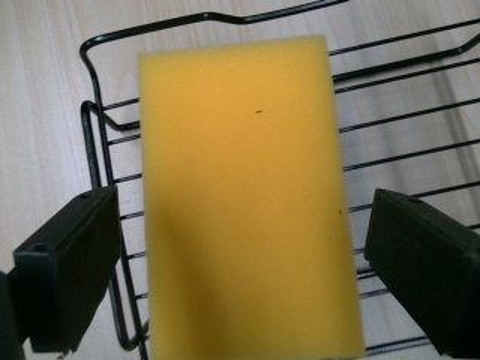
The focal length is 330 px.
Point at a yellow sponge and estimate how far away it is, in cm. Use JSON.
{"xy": [246, 197], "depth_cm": 11.0}
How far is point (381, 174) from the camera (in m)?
0.173
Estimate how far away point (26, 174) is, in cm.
18.8
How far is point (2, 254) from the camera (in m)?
0.183
